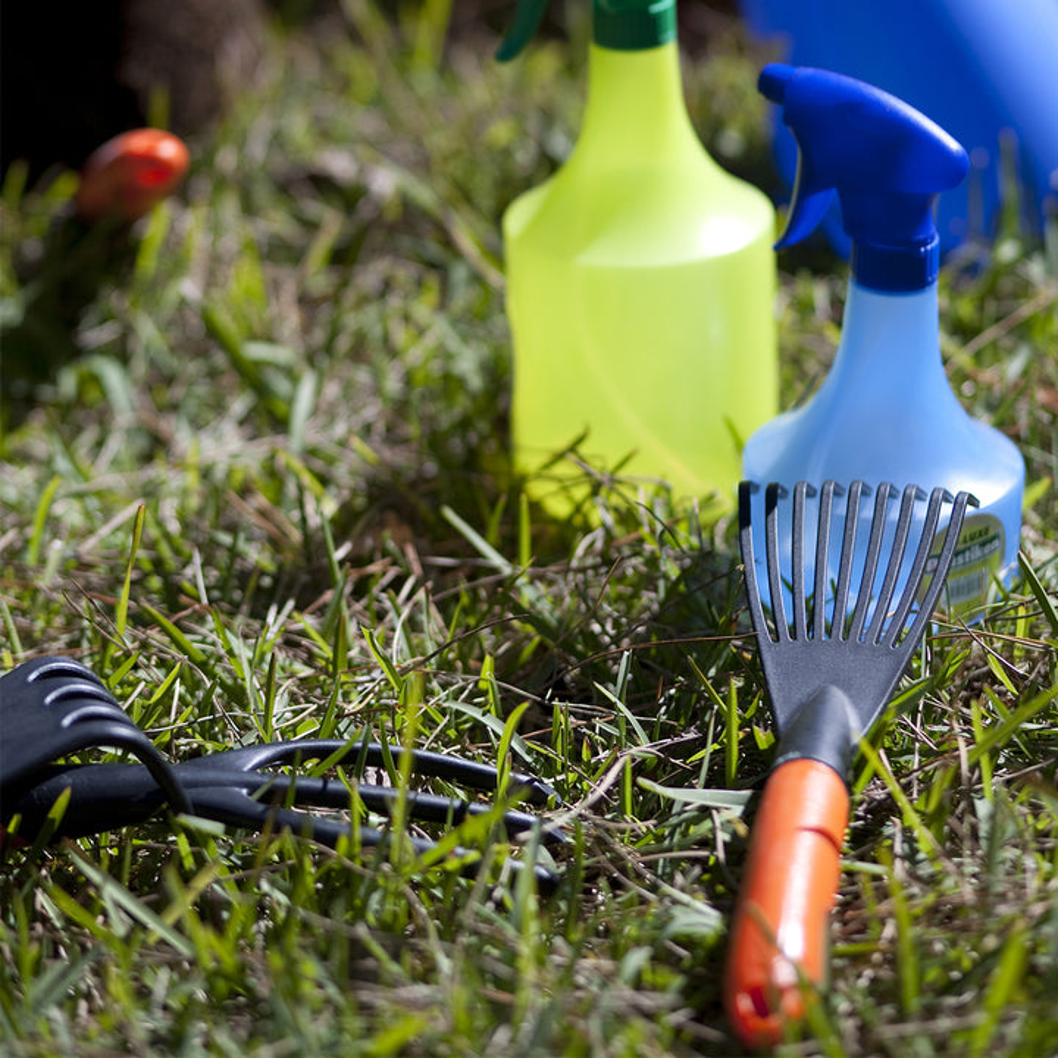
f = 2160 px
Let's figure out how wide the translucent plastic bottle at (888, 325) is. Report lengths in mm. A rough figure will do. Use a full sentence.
The physical width of the translucent plastic bottle at (888, 325) comes out to 93 millimeters.
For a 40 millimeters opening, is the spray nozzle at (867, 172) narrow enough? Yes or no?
No.
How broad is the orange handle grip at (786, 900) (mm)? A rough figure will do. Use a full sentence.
The breadth of the orange handle grip at (786, 900) is about 29 millimeters.
